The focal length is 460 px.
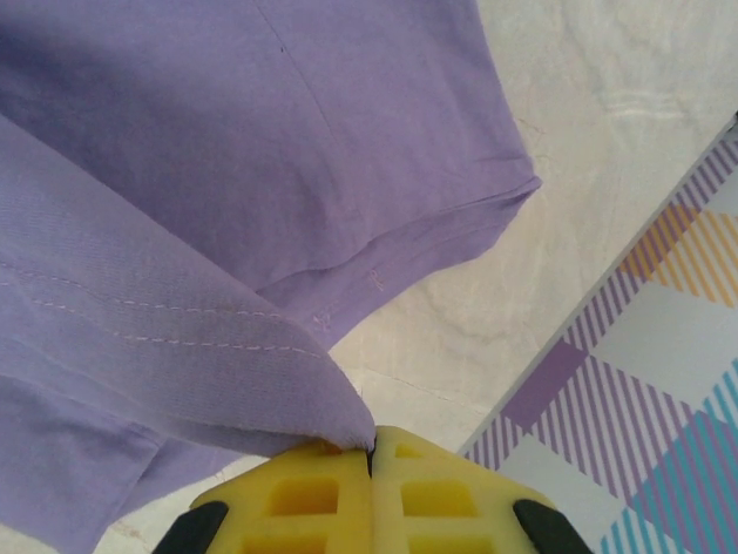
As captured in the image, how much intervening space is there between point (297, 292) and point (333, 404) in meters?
0.138

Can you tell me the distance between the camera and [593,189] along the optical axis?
309mm

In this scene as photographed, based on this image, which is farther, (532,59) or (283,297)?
(532,59)

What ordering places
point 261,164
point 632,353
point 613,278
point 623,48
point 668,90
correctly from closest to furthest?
point 261,164 → point 623,48 → point 668,90 → point 632,353 → point 613,278

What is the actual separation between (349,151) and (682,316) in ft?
1.084

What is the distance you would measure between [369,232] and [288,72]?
8.1 centimetres

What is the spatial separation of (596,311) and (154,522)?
383 millimetres

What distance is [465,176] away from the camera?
247 mm

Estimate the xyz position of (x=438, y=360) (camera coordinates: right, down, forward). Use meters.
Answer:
(0.042, 0.052, 0.284)

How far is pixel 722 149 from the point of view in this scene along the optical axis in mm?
451

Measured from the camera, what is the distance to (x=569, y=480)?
35.3 centimetres

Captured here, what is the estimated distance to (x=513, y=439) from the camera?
39.6cm

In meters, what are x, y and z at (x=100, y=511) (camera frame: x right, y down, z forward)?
(-0.109, 0.095, 0.184)

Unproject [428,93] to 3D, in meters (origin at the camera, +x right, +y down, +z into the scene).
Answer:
(0.028, -0.087, 0.220)

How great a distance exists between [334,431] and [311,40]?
0.526 ft

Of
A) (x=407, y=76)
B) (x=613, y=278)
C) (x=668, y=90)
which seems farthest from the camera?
(x=613, y=278)

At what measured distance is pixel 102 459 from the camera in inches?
7.08

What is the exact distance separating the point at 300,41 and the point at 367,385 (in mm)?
175

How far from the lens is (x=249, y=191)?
0.190m

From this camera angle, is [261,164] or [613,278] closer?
[261,164]

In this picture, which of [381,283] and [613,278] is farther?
[613,278]

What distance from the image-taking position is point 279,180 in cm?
19.5

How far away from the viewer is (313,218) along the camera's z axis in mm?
209
